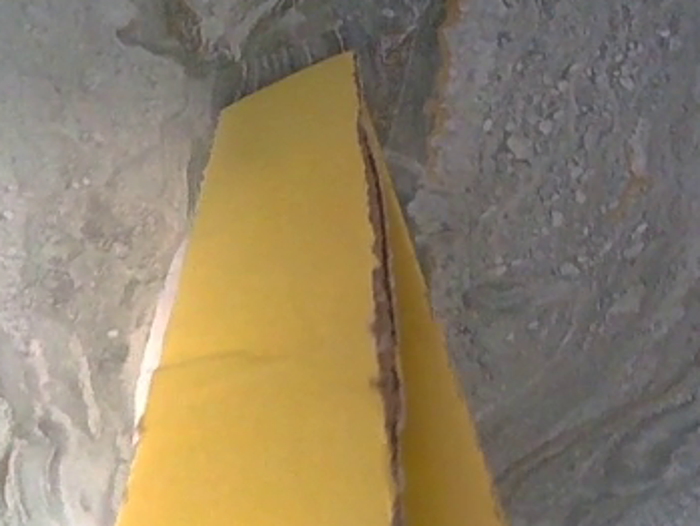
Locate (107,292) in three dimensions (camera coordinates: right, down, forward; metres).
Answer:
(-0.058, 0.007, 0.191)

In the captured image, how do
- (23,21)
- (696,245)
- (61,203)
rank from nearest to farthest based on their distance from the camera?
(23,21) → (61,203) → (696,245)

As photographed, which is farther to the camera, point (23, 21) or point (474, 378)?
point (474, 378)

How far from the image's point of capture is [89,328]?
196 mm

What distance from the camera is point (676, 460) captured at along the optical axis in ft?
0.793

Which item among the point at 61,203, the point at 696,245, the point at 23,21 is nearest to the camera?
the point at 23,21

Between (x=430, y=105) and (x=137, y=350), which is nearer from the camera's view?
(x=430, y=105)

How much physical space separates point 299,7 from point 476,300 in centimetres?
8.4

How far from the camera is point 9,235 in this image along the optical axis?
18.1 centimetres

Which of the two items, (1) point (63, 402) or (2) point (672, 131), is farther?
(1) point (63, 402)

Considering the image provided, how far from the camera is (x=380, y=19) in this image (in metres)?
0.163

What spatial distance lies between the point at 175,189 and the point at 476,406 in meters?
0.103

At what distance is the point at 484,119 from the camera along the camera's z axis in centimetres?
17.6

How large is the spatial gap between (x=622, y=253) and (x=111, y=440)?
14.5cm

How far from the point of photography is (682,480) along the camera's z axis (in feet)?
0.812

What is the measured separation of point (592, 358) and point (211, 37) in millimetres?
131

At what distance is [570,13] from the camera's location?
6.52 inches

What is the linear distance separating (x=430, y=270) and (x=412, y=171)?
27 millimetres

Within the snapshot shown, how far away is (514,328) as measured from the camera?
20.8 centimetres

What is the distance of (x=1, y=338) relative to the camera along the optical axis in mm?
195

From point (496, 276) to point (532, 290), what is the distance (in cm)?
1.1

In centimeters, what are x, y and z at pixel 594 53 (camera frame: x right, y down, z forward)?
(5.3, -4.5, 17.0)

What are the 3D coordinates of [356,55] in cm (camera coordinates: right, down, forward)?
(0.1, -4.3, 16.6)
